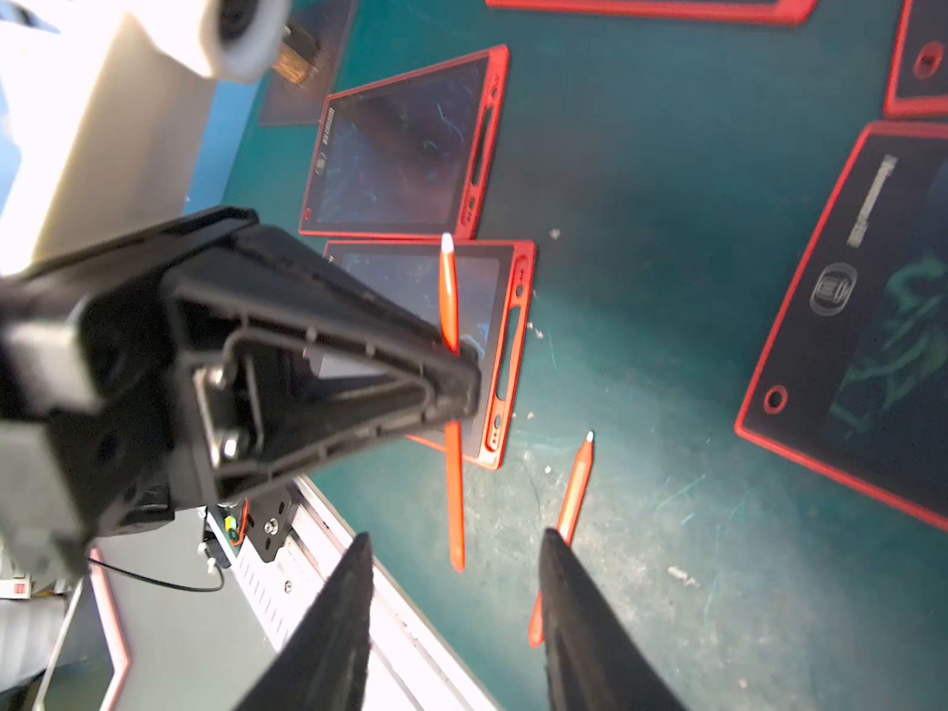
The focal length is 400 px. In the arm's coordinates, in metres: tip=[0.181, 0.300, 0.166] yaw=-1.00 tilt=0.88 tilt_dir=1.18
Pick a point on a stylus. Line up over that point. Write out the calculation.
Stylus: at (583, 465)
Going straight down, the gripper lands at: (611, 487)
Gap right in the image ≈ -0.014 m
Gap up in the image ≈ 0.010 m
Image right, in the arm's axes = (cos(yaw), sin(yaw)) = (cos(-1.00), sin(-1.00)) = (0.540, -0.841)
Image up, in the arm's axes = (-sin(yaw), cos(yaw)) = (0.841, 0.540)
Move = gap right * image right + gap up * image up = -0.014 * (0.540, -0.841) + 0.010 * (0.841, 0.540) = (0.001, 0.017) m
New position = tip + move = (0.181, 0.300) + (0.001, 0.017) = (0.182, 0.317) m
Distance to move = sqrt(0.001^2 + 0.017^2) = 0.017 m
Lined up before the move (within 0.02 m)? 0.017 < 0.02, so yes
